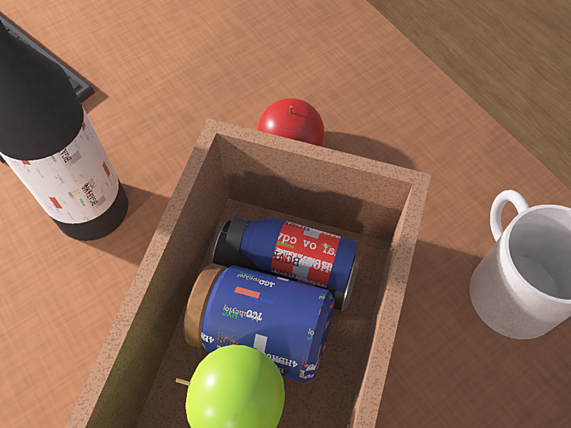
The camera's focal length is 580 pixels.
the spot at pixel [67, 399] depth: 51.4 cm.
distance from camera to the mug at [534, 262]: 57.0 cm.
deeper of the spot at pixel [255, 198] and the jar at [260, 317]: The spot at pixel [255, 198].
